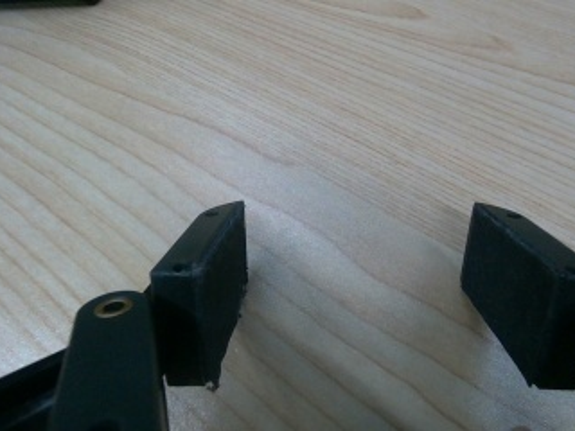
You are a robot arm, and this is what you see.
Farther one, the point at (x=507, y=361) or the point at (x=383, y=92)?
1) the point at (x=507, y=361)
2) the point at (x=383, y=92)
2)
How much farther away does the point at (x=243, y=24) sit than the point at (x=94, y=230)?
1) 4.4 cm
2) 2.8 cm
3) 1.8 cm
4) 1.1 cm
1)
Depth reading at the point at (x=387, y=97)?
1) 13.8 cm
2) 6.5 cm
1)
